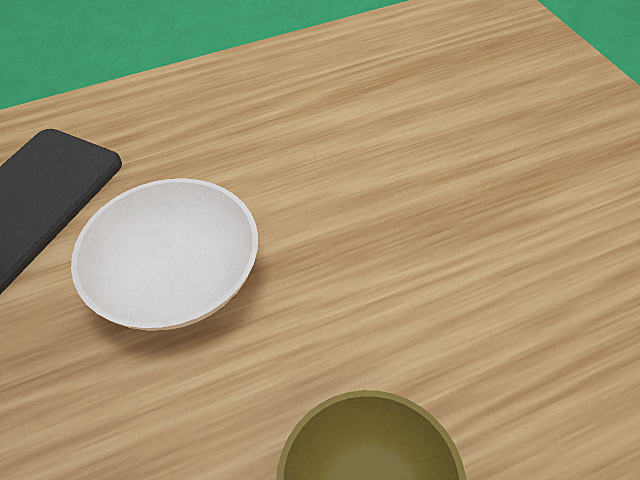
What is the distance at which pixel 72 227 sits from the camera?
1.223 feet

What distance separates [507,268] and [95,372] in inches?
9.28

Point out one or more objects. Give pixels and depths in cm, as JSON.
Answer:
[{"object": "bowl", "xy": [165, 254], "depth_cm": 35.3}]

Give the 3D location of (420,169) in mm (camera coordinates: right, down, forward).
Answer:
(67, -47, 396)

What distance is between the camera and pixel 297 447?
0.875 ft

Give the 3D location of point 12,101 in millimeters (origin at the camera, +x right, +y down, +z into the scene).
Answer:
(-735, -331, 1424)

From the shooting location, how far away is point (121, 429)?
0.294 meters

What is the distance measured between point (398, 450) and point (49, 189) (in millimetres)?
268

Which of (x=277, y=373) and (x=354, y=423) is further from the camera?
(x=277, y=373)

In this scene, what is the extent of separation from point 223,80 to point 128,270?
0.183 meters

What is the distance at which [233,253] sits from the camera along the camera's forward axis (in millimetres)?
346

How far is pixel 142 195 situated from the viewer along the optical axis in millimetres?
353

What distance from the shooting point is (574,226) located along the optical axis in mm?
364

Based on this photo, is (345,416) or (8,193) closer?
(345,416)

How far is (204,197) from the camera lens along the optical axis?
35.6 cm

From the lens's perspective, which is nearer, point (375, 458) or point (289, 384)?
point (375, 458)

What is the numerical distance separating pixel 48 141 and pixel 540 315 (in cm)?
33.6

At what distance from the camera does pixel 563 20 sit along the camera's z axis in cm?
157.6
